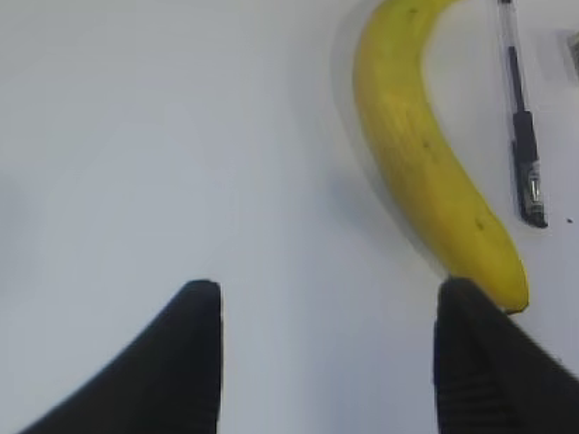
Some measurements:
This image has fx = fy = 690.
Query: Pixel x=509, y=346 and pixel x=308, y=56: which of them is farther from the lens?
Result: pixel x=308, y=56
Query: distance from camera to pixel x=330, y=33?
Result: about 400mm
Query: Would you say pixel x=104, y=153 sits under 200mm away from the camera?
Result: nope
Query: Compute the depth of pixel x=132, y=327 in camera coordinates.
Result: about 355mm
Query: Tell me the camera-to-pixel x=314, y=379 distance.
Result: about 359mm
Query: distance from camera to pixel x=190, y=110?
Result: about 381mm
